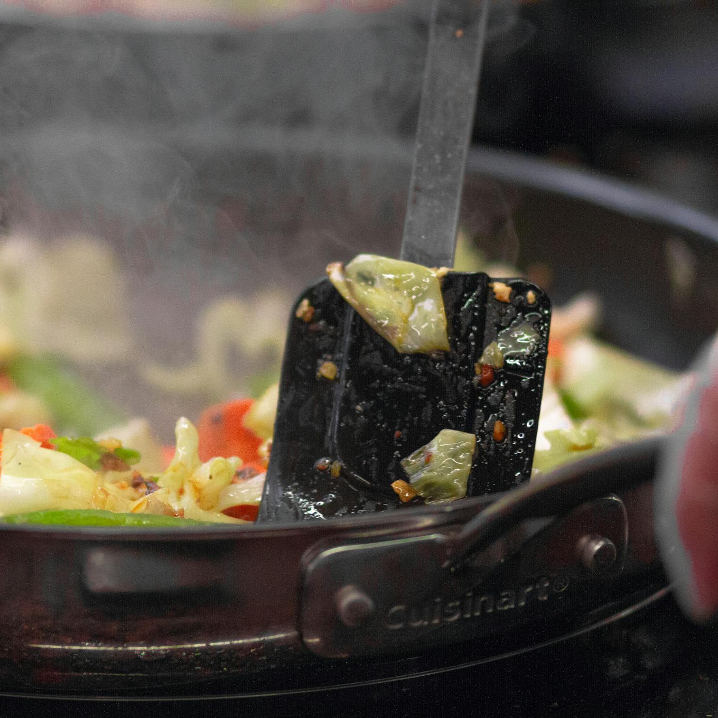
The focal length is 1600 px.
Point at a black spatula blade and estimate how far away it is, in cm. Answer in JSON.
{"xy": [400, 400], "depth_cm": 38.4}
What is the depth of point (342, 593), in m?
0.346
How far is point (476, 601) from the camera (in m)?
0.359
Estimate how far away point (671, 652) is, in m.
0.397
